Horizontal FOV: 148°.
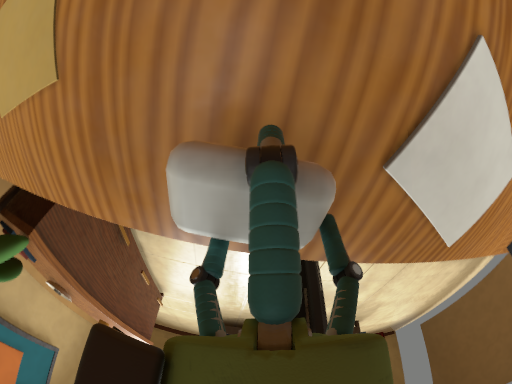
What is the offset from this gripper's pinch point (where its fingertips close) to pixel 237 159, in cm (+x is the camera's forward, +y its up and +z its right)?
(-3.6, 2.4, -2.1)

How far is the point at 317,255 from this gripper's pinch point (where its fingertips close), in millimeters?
164

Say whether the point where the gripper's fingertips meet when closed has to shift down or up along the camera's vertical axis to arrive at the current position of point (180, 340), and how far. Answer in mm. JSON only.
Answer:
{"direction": "down", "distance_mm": 31}

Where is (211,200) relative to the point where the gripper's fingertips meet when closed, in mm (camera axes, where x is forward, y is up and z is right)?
(-29, 4, -36)

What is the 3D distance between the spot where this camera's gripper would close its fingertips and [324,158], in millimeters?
74

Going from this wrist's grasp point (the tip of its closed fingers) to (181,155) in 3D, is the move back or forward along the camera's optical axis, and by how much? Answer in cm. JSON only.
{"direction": "back", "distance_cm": 3.8}

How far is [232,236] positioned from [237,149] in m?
0.053

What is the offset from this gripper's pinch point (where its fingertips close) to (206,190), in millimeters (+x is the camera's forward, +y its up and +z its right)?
(-33, 9, -38)

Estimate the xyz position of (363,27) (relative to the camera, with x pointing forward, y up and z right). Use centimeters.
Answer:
(9.8, 12.6, 8.2)

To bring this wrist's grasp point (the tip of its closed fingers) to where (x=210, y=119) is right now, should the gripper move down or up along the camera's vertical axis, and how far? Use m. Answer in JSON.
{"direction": "up", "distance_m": 0.069}

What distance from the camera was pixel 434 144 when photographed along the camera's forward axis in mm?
139

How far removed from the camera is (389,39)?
99 mm

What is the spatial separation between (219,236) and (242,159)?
0.053 metres

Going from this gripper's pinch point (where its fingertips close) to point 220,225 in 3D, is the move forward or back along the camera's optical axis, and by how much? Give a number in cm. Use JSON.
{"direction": "back", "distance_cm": 1.8}

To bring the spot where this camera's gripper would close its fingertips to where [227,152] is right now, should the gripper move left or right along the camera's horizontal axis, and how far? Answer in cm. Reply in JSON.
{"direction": "left", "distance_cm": 2.7}

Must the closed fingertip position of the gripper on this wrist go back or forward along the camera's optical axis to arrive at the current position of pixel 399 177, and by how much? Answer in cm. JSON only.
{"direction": "forward", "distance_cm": 3.4}

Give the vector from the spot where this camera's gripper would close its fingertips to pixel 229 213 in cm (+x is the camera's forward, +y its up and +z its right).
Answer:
(-2.4, -0.3, -2.7)

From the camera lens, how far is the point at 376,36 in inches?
3.96

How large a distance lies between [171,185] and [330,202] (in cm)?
8.8

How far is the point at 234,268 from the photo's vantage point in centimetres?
181.8
